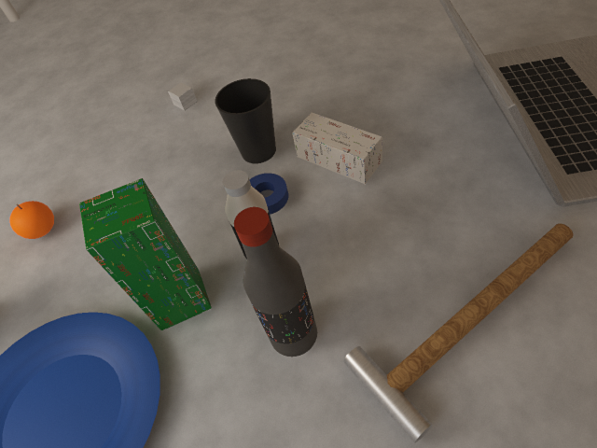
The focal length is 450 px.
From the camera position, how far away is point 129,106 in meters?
0.904

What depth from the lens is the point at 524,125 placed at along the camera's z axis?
0.488m

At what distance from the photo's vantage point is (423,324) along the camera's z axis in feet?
1.786

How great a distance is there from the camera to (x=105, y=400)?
0.542 meters

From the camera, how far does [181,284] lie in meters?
0.537

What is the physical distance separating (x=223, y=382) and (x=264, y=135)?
1.210 feet

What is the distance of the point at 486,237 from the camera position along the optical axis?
0.604 m

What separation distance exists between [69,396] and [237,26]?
827 mm

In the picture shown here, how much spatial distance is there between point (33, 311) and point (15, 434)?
168mm

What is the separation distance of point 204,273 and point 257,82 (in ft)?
0.994

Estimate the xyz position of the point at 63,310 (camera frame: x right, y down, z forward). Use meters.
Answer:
(-0.326, 0.120, 0.633)

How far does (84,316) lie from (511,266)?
0.551 metres

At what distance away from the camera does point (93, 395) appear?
548mm

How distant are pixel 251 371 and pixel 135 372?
0.141 meters

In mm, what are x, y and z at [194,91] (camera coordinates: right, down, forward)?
(-207, -263, 903)

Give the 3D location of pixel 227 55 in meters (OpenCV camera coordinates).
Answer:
(-0.152, -0.359, 0.966)

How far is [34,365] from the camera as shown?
1.904ft

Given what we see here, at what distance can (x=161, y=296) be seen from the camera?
539 mm
